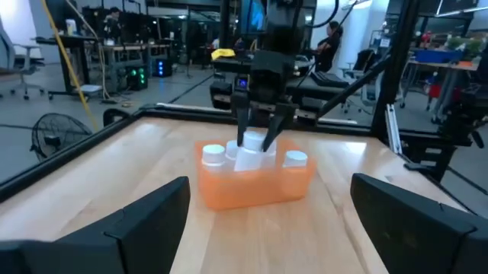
**Question:** need to line up on the orange basket at pixel x=232, y=189, how much each way
In mm, please. Reply in plain English.
**Answer:** It needs 30 mm to the left and 136 mm down.

**Question:** how far left-right is the bottle at pixel x=214, y=151 relative to the hand
In mm, please. Reply in plain English.
**Answer:** Estimate: 61 mm to the left.

**Question:** How far does the TCP still need to travel forward to reach the level of the bottle at pixel x=214, y=151 in mm? Reply in plain English.
**Answer:** 265 mm more.

**Question:** Give me the depth of the orange basket at pixel x=232, y=189. In mm, please. Reply in plain English.
**Answer:** Close to 359 mm.

